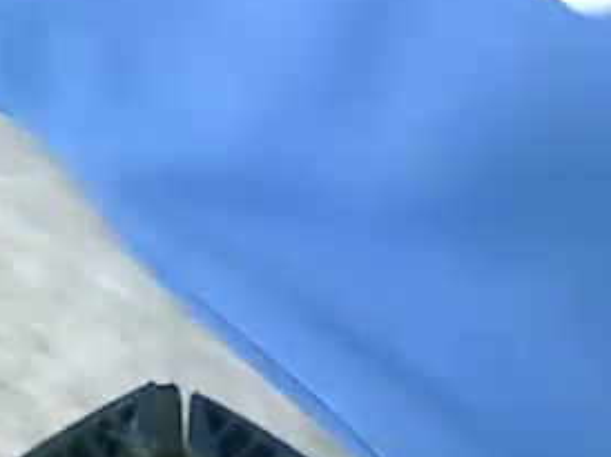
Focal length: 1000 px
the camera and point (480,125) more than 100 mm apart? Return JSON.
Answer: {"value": true}
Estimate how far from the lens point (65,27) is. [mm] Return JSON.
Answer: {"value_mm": 192}
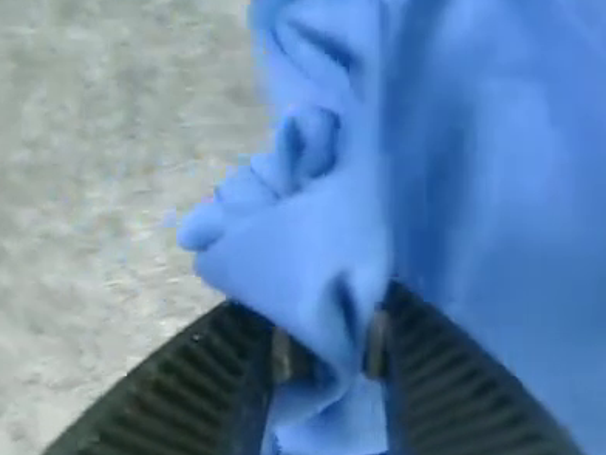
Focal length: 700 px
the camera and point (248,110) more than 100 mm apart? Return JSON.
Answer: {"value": true}
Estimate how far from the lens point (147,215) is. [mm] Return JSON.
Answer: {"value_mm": 169}
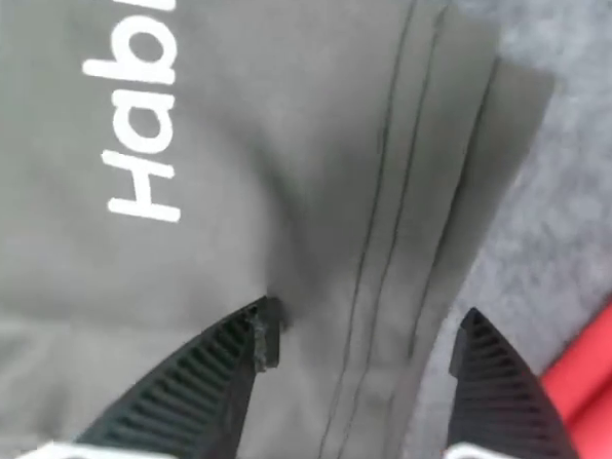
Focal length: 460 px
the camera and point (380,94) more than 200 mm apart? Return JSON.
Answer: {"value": false}
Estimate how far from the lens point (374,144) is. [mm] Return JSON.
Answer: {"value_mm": 111}
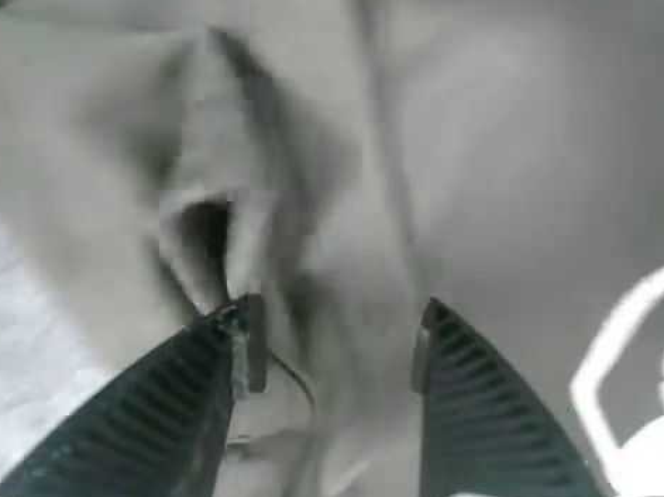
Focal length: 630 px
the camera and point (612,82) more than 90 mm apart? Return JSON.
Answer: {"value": true}
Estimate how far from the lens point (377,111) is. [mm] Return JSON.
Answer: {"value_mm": 123}
